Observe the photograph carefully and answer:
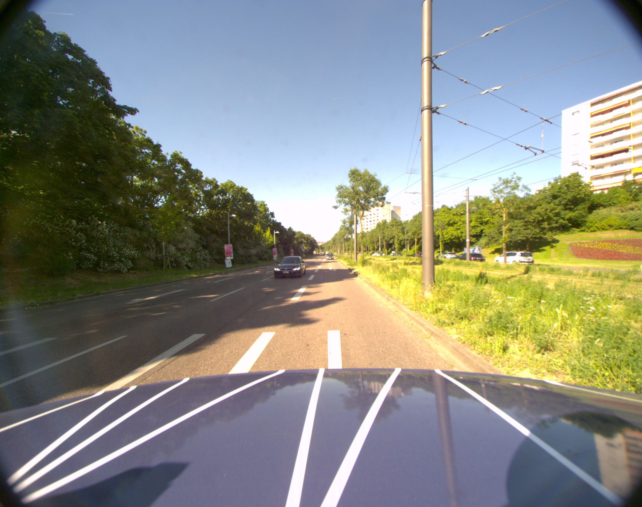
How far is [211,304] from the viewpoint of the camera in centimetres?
804

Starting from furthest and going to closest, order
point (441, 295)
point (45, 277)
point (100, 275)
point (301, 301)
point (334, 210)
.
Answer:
point (334, 210), point (100, 275), point (45, 277), point (301, 301), point (441, 295)

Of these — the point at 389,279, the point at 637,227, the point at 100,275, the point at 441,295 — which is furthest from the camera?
the point at 637,227

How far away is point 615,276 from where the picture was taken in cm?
1092

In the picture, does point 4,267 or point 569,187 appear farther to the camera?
point 569,187

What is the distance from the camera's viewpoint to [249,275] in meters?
19.1

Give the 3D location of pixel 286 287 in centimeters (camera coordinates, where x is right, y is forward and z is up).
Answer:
(-186, 1171, -162)

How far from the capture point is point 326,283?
40.7ft

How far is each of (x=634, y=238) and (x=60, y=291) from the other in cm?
5669

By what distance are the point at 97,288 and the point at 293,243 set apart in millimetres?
62279

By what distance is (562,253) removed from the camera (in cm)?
3146

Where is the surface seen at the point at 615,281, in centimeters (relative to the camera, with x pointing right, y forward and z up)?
(1399, 1075, -119)

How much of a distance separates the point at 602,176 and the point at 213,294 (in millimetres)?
94413

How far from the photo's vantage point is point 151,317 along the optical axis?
6.59 metres

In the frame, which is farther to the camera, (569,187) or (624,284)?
(569,187)

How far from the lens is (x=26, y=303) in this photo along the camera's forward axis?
27.4 feet

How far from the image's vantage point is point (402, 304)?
20.5ft

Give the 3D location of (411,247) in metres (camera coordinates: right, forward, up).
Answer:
(30.88, 77.73, 2.76)

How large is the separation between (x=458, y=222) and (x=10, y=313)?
56.7 meters

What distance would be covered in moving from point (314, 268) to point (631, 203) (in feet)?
171

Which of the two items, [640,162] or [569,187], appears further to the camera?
[640,162]

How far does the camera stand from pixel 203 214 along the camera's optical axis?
110ft

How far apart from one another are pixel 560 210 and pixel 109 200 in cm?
5380
